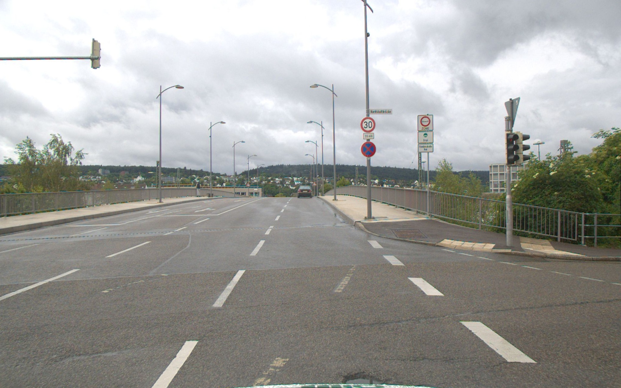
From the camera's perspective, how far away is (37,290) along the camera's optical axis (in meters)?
7.92

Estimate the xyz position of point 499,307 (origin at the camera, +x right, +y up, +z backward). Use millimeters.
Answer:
(2456, -1493, -6986)

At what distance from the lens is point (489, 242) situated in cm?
1503

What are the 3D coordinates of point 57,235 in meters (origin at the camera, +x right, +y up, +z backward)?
(-8.63, -1.43, -17.46)

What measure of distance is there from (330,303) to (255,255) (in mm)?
4915

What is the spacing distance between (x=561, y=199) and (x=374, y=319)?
13692mm

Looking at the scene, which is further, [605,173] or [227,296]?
[605,173]

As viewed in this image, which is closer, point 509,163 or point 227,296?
point 227,296

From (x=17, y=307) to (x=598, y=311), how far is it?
25.0 feet

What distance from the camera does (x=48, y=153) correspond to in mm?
47262

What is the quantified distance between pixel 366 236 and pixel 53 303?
33.9ft

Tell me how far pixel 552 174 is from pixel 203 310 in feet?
48.5

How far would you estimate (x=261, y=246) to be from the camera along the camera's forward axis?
531 inches

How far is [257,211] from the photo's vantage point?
2939cm

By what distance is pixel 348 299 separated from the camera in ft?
24.0

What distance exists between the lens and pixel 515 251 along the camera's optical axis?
1372cm

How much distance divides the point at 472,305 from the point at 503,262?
527cm

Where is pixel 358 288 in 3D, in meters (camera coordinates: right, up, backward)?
(0.68, -1.47, -8.21)

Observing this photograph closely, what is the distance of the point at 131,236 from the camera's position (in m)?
16.3

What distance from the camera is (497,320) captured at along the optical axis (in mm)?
6196

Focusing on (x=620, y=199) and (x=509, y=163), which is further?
(x=620, y=199)

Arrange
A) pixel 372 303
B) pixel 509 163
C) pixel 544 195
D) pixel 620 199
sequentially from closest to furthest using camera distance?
pixel 372 303 < pixel 509 163 < pixel 544 195 < pixel 620 199

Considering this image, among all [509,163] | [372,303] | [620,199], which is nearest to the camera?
[372,303]
